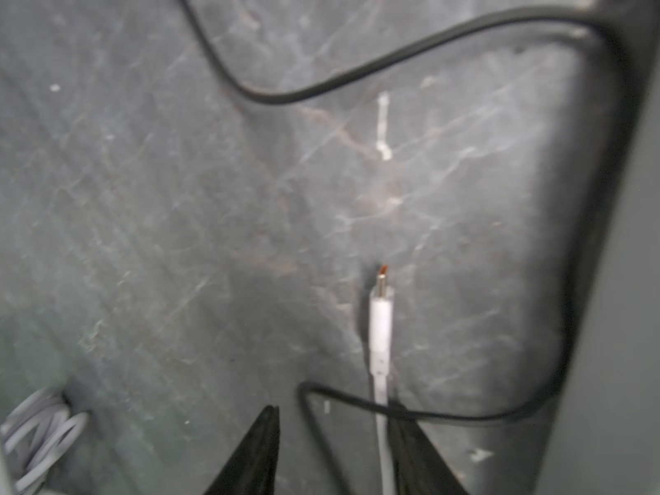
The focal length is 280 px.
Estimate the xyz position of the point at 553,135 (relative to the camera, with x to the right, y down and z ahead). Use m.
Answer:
(0.053, -0.025, 0.065)

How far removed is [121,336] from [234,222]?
8.4 cm

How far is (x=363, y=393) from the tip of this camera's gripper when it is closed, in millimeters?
11

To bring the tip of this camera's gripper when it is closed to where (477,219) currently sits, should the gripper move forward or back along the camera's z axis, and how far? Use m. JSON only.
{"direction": "back", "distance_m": 0.020}

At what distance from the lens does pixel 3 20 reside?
0.104 meters

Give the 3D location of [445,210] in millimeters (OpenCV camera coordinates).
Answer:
(32, -10, 76)

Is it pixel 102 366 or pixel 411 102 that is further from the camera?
pixel 102 366

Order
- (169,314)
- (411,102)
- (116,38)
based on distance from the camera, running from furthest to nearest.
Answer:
1. (169,314)
2. (116,38)
3. (411,102)

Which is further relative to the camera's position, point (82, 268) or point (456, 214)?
point (82, 268)

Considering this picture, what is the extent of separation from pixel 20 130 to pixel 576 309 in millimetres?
205

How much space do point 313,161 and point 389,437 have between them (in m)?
0.094

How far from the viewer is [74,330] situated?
13.7cm

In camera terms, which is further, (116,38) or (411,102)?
(116,38)

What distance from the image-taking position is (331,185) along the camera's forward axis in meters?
0.084

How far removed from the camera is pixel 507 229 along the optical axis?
7.3cm

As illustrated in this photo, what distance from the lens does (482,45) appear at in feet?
0.214

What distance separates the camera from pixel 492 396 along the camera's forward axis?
0.280 feet

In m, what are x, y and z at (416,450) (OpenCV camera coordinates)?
(0.022, 0.047, 0.069)

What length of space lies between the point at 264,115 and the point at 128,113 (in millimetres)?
53

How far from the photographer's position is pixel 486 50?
65 millimetres

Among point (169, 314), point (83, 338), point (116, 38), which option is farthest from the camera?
point (83, 338)

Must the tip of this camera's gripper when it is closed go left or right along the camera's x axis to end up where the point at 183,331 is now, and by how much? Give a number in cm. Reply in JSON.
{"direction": "left", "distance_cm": 6.3}

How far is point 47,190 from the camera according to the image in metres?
0.119

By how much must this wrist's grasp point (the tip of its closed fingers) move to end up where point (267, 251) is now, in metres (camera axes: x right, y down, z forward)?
(-0.023, -0.050, 0.001)

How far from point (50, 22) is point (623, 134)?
174 millimetres

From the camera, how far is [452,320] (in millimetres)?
83

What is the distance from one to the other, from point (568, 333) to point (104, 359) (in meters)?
0.188
